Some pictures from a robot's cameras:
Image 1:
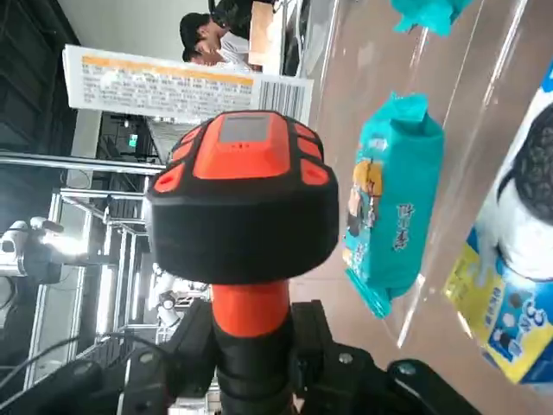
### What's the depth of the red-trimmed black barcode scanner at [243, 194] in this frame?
8.2cm

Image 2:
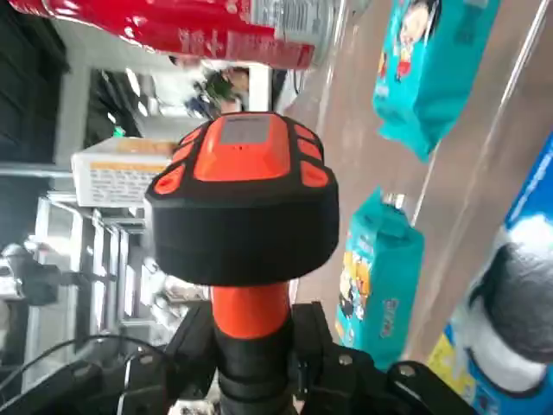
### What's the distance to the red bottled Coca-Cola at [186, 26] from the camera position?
20.0cm

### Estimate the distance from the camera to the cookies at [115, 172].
22.0cm

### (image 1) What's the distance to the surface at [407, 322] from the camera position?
36.1cm

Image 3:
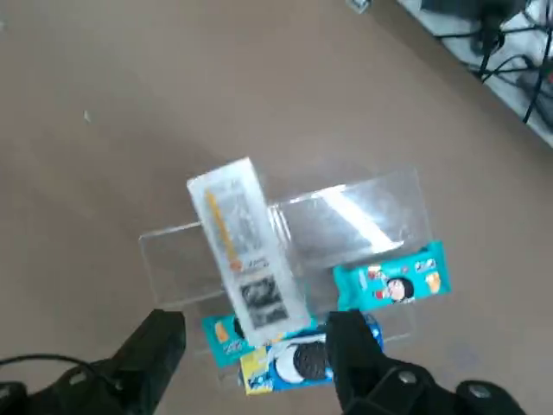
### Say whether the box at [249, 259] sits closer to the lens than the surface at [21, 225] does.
yes

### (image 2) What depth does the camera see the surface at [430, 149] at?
17.5cm

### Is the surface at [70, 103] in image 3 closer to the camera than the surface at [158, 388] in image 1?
no

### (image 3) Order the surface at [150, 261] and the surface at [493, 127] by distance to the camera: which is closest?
the surface at [150, 261]

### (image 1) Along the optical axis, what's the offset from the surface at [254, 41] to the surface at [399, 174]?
-131.6cm

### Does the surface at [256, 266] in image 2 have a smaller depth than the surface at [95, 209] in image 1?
yes

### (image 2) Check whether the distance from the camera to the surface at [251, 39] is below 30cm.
yes

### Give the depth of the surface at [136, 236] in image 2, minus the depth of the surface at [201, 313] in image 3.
392.7cm

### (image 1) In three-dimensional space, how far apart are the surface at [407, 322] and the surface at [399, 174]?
24.6cm

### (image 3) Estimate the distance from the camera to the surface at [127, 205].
48.7cm

